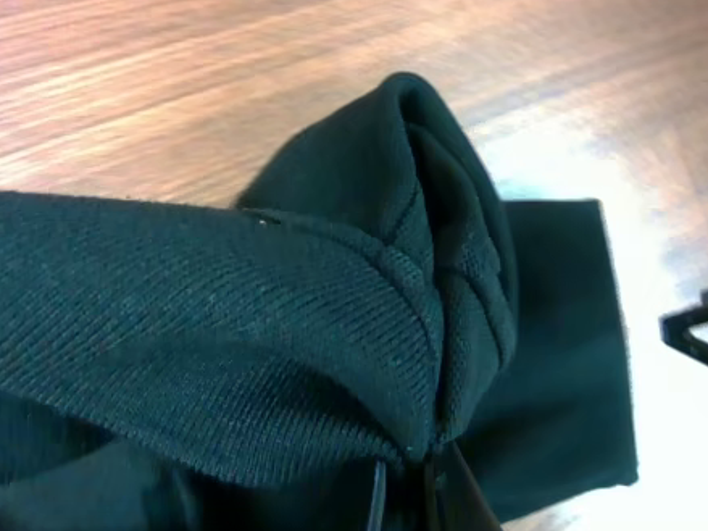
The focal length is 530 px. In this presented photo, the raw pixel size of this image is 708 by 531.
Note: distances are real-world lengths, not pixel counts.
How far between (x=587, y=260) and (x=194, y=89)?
233mm

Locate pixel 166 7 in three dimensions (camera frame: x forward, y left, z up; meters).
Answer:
(0.264, 0.090, 0.125)

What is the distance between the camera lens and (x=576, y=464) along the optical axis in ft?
0.91

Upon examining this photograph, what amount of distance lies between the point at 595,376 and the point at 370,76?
213mm

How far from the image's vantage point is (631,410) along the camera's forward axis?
29.2 cm

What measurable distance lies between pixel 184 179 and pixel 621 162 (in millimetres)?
266

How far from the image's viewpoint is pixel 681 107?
34.7cm

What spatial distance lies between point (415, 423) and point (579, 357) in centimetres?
23.4

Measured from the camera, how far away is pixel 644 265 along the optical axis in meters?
0.32

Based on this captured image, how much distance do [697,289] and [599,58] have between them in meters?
0.17

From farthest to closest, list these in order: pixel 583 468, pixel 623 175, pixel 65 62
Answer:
pixel 623 175 > pixel 583 468 > pixel 65 62

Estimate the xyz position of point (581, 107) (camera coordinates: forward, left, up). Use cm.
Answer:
(32.3, -14.7, 10.2)

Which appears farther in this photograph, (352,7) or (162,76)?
(352,7)

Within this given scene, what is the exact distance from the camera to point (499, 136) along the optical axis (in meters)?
0.30

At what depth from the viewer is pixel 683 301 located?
328 millimetres

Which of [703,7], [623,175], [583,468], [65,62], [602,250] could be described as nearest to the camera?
[65,62]

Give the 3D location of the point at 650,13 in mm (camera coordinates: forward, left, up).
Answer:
(349, -210, 179)

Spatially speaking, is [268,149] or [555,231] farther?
[555,231]

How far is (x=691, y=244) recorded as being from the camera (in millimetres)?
335

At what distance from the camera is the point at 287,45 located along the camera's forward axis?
277 mm

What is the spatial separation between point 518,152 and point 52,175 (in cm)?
24.1

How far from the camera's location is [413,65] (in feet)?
0.97

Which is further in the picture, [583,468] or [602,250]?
[602,250]
